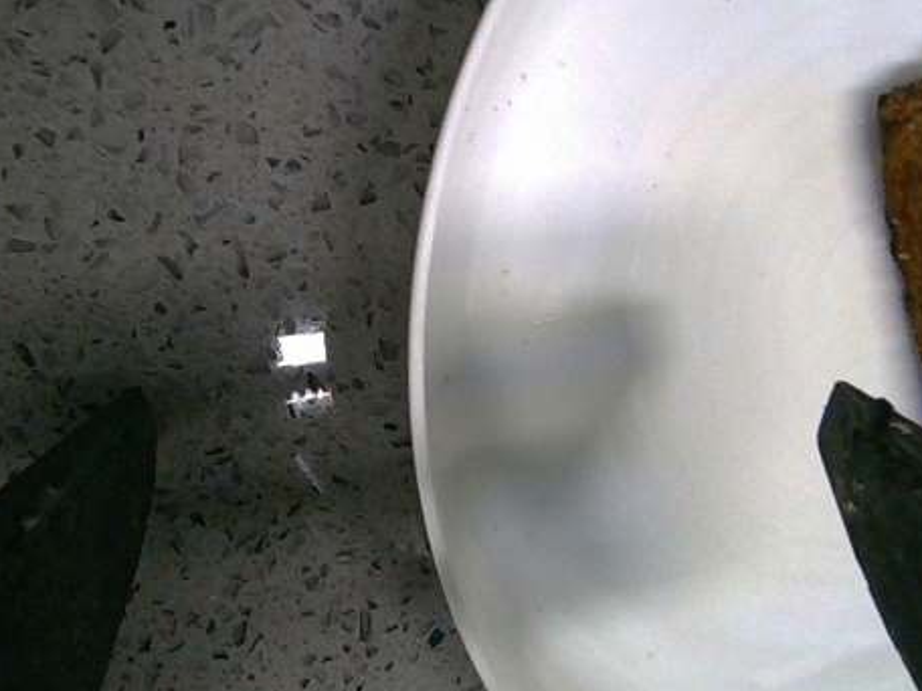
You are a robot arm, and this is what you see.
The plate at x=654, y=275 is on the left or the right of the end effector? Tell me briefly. Right.
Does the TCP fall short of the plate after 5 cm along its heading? no
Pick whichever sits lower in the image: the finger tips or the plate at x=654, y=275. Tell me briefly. In the image, the finger tips appear lower than the plate at x=654, y=275.
